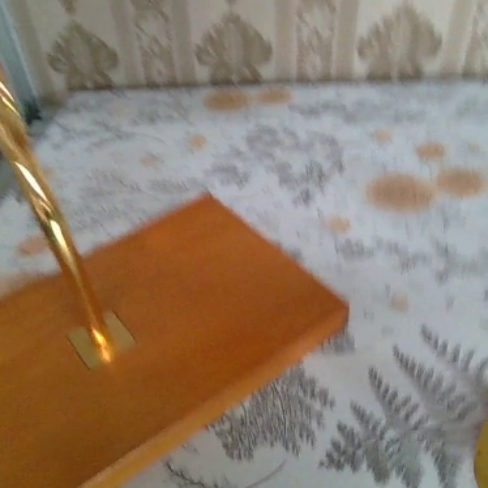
Q1. Suppose the picture is reflected across a vertical line. Would the orange slab @ [183, 329] then sit to the left or right of the gold rod @ [26, 185]?
A1. left

Q2. After turning this image 90 degrees to the left, is the gold rod @ [26, 185] in the top or bottom half?
A2. bottom

Q3. If the photo is rotated 90 degrees clockwise, which ends up farther left: the gold rod @ [26, 185] or the orange slab @ [183, 329]?
A3. the orange slab

